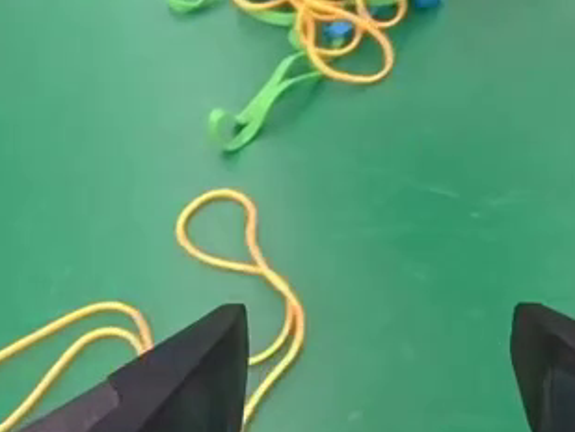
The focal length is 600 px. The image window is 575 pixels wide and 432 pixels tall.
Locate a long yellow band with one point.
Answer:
(294,321)

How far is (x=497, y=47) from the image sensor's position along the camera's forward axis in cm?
30.6

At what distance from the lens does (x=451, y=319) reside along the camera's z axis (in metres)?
0.229

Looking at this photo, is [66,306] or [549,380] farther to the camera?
[66,306]

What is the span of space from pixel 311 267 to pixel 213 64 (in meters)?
0.131

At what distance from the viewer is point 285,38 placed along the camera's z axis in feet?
1.055

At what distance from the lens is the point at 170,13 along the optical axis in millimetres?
340

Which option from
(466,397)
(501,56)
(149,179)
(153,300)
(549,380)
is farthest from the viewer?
(501,56)

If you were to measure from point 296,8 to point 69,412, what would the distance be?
0.920ft

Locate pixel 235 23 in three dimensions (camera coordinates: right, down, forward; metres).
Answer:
(-0.028, -0.105, 0.332)

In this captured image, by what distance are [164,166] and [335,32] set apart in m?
0.110

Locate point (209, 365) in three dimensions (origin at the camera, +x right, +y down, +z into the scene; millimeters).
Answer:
(-10, 20, 82)

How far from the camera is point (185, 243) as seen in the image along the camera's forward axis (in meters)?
0.256

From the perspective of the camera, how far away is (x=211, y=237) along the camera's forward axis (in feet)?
0.848

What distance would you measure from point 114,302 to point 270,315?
0.205 ft

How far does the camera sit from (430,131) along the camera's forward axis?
280 millimetres

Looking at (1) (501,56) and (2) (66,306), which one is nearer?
(2) (66,306)

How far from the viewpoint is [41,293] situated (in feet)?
0.824
